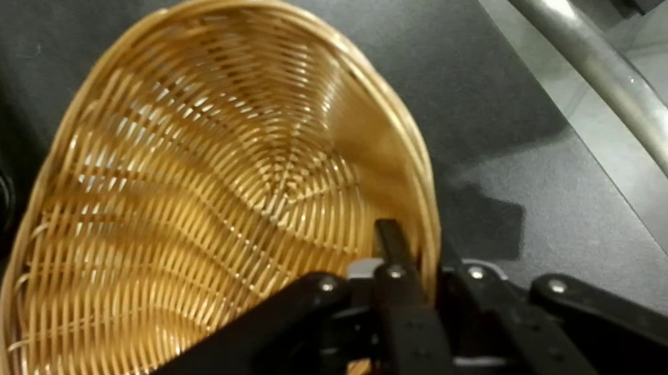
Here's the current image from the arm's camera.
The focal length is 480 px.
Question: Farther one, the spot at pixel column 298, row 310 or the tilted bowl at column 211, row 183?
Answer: tilted bowl at column 211, row 183

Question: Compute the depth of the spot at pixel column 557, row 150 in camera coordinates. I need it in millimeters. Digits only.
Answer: 243

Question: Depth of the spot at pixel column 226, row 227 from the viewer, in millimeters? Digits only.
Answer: 239

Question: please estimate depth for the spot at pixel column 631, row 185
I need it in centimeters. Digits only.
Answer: 101.8

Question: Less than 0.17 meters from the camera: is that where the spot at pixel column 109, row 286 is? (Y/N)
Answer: N

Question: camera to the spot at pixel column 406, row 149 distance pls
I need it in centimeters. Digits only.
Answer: 14.5

